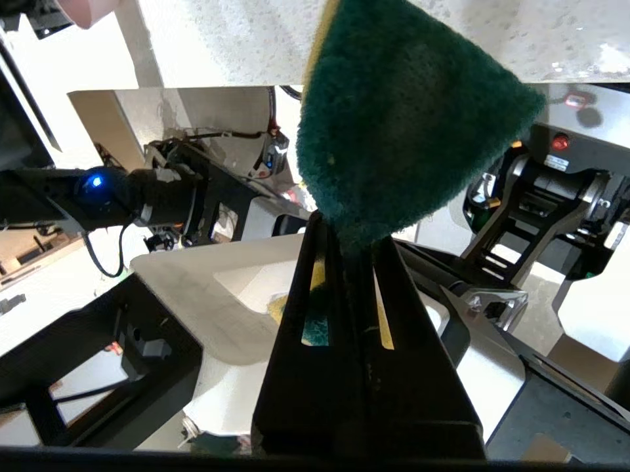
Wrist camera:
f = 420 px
From the camera's point of view, is the spot at pixel x=605, y=103 or the spot at pixel x=571, y=200 farther away? Use a full sentence.
Between the spot at pixel x=571, y=200 and the spot at pixel x=605, y=103, the one lying at greater depth is the spot at pixel x=571, y=200.

From the camera's point of view, is the spot at pixel x=188, y=72 or the spot at pixel x=580, y=306 farther away? Use a full sentence.
Between the spot at pixel x=580, y=306 and the spot at pixel x=188, y=72, the one lying at greater depth is the spot at pixel x=580, y=306.

From the camera's point of view, is the spot at pixel x=448, y=238 or the spot at pixel x=260, y=93 farther away? Use a full sentence.
Between the spot at pixel x=260, y=93 and the spot at pixel x=448, y=238, the one lying at greater depth is the spot at pixel x=260, y=93.

distance camera the spot at pixel x=533, y=52
Use a full sentence.
The distance from the camera to the spot at pixel x=533, y=52 comes out to 207 millimeters.

Please determine how far apart the spot at pixel x=448, y=238 and the spot at pixel x=580, y=306 are. Use a full sentence.
The actual distance between the spot at pixel x=448, y=238 and the spot at pixel x=580, y=306 is close to 336 millimeters.

In three-dimensional space, how far apart are the spot at pixel x=571, y=200 and the spot at pixel x=533, y=52? Use a full sentence.
Taking depth into account, the spot at pixel x=571, y=200 and the spot at pixel x=533, y=52 are 798 millimeters apart.

